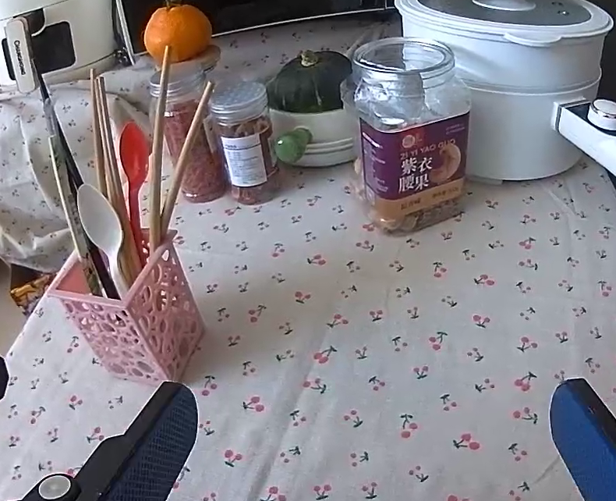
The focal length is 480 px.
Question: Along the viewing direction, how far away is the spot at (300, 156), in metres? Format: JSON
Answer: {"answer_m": 0.476}

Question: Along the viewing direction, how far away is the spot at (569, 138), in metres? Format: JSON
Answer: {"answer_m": 0.395}

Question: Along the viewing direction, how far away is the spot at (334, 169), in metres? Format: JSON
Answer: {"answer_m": 0.544}

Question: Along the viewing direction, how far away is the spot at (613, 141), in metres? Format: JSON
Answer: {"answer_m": 0.343}

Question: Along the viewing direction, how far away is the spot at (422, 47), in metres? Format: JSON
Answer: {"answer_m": 0.391}

